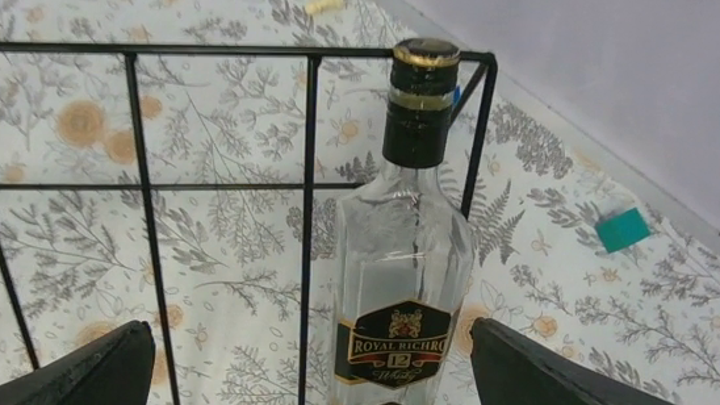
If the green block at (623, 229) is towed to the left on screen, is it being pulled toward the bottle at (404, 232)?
yes

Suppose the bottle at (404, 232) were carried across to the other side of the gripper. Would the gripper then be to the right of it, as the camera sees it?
yes

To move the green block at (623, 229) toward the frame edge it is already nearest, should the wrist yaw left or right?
left

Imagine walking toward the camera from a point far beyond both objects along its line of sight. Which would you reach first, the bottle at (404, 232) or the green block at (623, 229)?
the green block

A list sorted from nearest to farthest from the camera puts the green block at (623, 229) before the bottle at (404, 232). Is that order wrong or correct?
wrong

